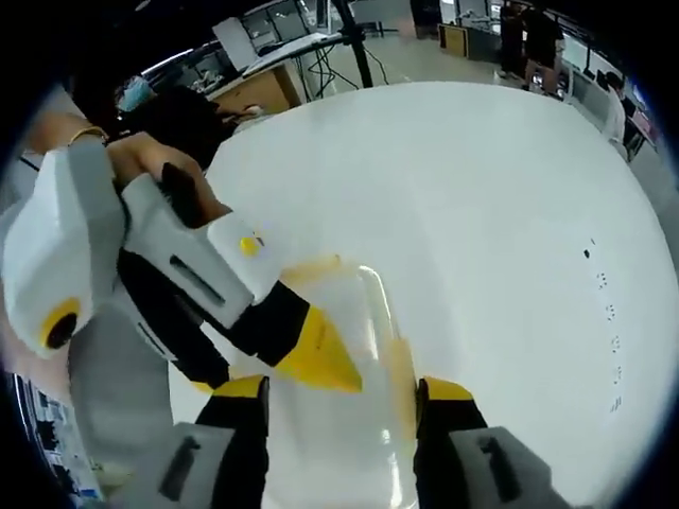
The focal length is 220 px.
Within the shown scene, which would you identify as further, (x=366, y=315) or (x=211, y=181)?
(x=211, y=181)

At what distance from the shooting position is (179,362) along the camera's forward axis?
102mm

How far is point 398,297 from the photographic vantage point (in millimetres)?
200

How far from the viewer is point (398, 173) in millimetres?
259

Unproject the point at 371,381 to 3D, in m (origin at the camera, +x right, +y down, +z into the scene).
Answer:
(0.027, 0.095, 0.177)

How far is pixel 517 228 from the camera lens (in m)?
0.192

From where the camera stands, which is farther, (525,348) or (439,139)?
(439,139)

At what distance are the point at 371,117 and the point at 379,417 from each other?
1.444 feet

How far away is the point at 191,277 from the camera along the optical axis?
69 mm

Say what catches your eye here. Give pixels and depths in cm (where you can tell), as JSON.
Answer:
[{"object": "yellow latch", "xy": [401, 366], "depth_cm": 17.6}, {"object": "clear plastic container", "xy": [350, 329]}, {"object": "tabletop", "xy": [477, 191], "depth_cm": 22.2}]

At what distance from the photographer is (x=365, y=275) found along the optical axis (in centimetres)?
21.7

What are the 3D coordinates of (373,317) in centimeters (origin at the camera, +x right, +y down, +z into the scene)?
(3.0, 4.1, 19.9)

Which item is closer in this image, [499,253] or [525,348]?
[525,348]

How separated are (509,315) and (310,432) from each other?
0.217m

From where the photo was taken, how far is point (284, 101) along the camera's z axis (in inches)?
50.86

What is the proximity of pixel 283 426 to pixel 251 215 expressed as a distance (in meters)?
0.269

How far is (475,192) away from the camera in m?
0.222

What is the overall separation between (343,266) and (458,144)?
0.255m
